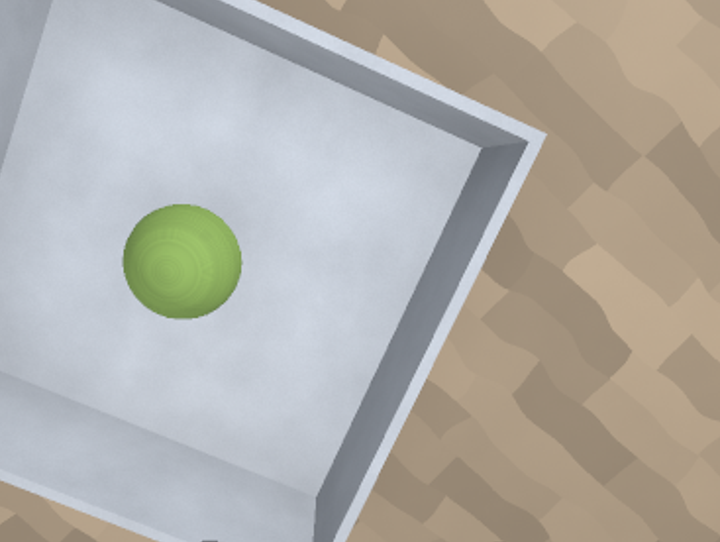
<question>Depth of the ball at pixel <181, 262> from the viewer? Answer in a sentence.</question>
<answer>I'd estimate 7.5 inches.</answer>
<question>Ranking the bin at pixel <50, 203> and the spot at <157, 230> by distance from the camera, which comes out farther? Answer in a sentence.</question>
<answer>The bin at pixel <50, 203> lies farther out.</answer>
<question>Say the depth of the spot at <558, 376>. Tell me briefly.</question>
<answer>9.8 inches from the camera.</answer>
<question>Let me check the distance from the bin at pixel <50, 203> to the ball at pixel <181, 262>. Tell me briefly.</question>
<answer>Straight line: 3.1 inches.</answer>
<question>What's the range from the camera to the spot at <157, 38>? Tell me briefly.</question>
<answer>Estimated at 8.6 inches.</answer>
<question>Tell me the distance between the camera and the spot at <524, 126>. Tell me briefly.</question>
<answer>About 6.8 inches from the camera.</answer>
